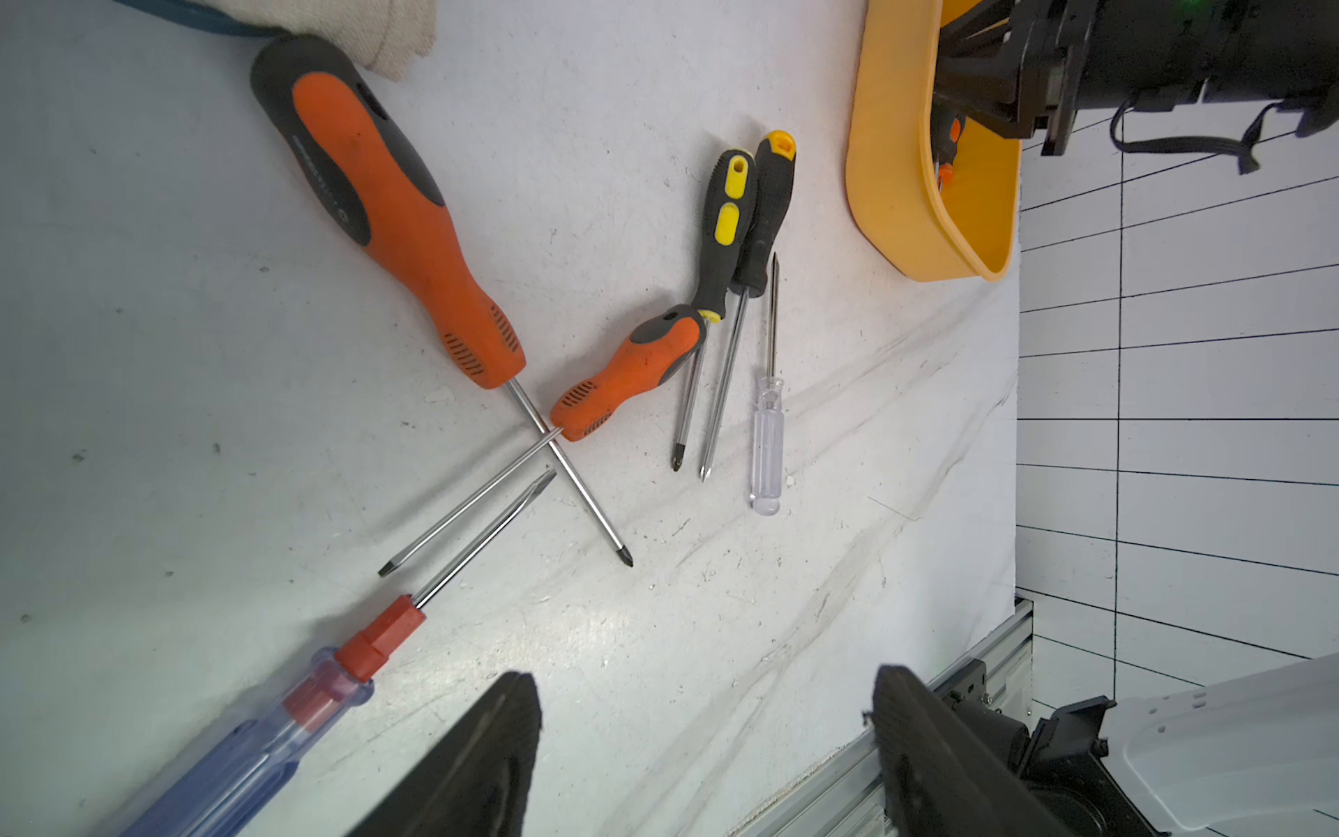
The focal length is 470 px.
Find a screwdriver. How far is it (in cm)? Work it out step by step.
Position in the image: (369, 178)
Edges: (376, 260), (447, 210)
Apparent size = sqrt((447 - 376)^2 + (260 - 210)^2) = 87 px
Real size ≈ 2.5 cm
Depth = focal length * real size / apparent size = 470 * 2.5 / 87 = 13.5 cm
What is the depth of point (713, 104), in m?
0.253
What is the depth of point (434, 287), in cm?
14.8
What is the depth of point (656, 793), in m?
0.235
